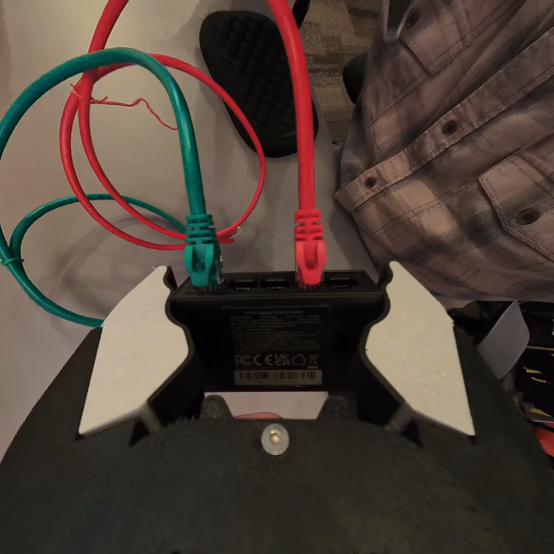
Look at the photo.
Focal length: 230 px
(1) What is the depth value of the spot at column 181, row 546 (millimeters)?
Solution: Approximately 37 mm.
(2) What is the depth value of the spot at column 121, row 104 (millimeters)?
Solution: Approximately 250 mm.
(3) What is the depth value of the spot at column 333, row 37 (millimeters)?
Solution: Approximately 1373 mm.
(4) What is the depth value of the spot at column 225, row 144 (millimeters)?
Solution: Approximately 295 mm.
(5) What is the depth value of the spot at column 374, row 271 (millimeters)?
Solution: Approximately 382 mm.
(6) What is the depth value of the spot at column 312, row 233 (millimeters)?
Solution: Approximately 86 mm.
